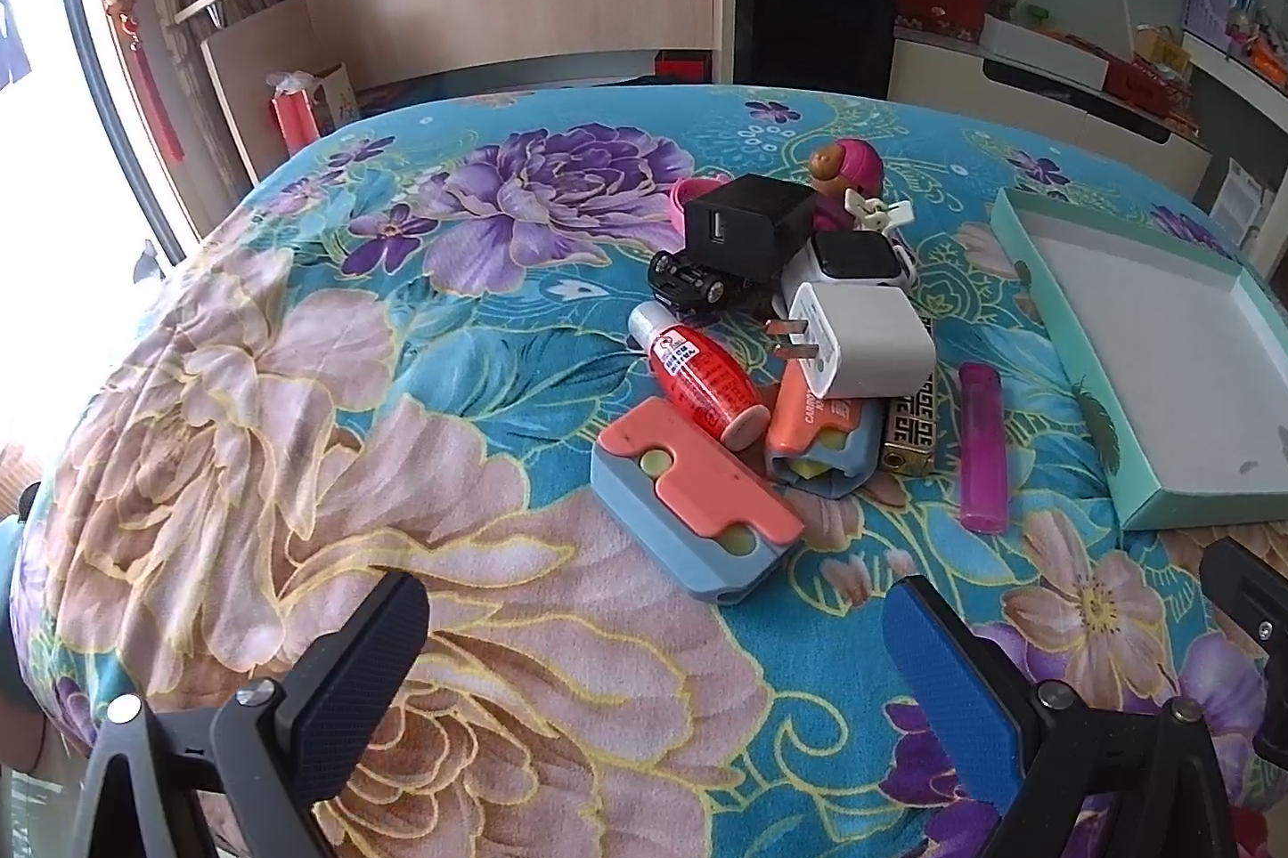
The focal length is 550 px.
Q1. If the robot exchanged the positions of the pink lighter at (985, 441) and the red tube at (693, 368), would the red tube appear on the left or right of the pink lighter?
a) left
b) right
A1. b

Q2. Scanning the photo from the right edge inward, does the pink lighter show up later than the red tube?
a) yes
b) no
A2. b

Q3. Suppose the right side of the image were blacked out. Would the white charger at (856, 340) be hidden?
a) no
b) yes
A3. b

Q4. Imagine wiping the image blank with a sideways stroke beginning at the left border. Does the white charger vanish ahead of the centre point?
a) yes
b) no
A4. b

